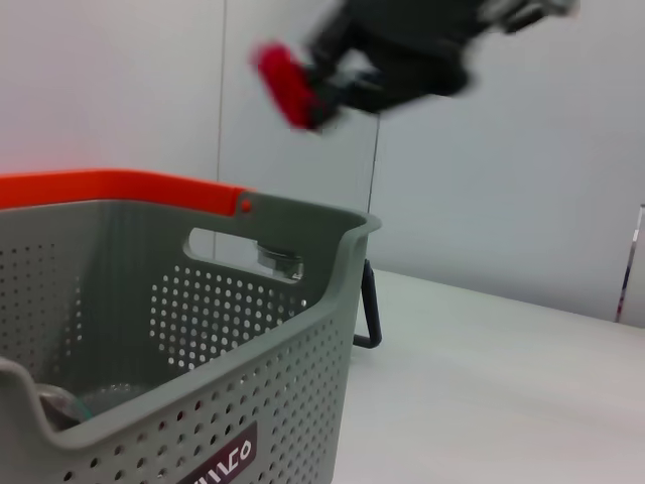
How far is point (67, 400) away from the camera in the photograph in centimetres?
39.8

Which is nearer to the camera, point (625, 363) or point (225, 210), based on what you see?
point (225, 210)

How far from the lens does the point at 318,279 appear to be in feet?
1.469

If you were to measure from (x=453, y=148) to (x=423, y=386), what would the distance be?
0.455 meters

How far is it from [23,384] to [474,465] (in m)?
0.387

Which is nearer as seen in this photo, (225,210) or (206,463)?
(206,463)

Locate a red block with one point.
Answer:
(288, 86)

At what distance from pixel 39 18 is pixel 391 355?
0.458 meters

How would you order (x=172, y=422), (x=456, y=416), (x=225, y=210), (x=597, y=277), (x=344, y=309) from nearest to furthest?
(x=172, y=422), (x=344, y=309), (x=225, y=210), (x=456, y=416), (x=597, y=277)

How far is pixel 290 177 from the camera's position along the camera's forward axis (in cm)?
78.2

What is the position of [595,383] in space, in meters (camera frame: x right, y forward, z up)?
(0.293, 0.650, -0.145)

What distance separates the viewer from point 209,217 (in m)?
0.487

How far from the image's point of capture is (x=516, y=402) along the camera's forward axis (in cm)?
58.9

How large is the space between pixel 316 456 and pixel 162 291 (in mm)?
204

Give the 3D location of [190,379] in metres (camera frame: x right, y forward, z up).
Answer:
(-0.048, 0.239, -0.052)

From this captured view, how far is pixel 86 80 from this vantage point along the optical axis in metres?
0.485

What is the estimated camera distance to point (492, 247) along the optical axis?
0.946m

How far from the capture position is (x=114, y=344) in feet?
1.708
